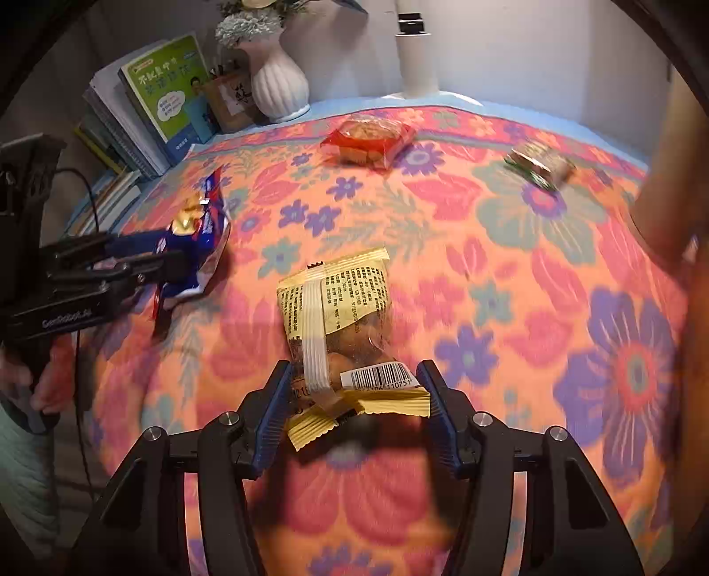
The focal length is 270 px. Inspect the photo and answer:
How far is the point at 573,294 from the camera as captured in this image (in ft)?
0.398

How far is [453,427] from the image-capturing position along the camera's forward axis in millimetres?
71

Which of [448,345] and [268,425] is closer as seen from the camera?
[268,425]

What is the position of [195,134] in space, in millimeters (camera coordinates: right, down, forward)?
(-321, -332, 416)

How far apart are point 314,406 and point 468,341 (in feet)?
0.264

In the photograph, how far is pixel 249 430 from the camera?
0.072 metres

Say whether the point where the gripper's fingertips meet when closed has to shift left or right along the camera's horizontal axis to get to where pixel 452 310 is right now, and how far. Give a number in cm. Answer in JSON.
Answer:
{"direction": "right", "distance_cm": 5.2}

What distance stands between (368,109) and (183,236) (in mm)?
247

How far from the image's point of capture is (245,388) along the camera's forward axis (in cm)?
13.8

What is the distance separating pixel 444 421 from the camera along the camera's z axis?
0.075 metres

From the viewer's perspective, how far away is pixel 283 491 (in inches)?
4.08

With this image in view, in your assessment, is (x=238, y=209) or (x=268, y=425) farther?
(x=238, y=209)

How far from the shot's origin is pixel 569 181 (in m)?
0.166

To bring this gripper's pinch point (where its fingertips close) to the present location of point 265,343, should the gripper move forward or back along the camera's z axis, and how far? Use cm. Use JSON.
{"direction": "forward", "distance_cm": 2.1}

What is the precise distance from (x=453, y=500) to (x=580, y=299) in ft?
0.421

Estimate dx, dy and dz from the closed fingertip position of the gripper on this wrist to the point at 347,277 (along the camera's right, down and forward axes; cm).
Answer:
(-0.3, -4.6, 0.1)

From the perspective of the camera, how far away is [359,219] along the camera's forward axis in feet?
0.619

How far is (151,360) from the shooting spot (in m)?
0.162

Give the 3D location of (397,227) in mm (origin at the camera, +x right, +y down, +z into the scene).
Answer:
(30, -46, 177)

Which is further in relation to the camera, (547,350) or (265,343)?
(265,343)

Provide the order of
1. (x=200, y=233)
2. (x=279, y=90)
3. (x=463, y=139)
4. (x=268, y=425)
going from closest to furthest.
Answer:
(x=268, y=425), (x=200, y=233), (x=463, y=139), (x=279, y=90)

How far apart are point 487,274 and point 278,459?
0.151 meters

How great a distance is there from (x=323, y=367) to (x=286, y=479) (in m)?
0.065

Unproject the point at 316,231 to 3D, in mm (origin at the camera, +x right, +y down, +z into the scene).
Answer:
(-25, -46, 191)

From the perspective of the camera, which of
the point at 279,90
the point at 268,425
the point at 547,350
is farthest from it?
the point at 279,90

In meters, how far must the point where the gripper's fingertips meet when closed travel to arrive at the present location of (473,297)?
0.075

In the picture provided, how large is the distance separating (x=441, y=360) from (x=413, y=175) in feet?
0.502
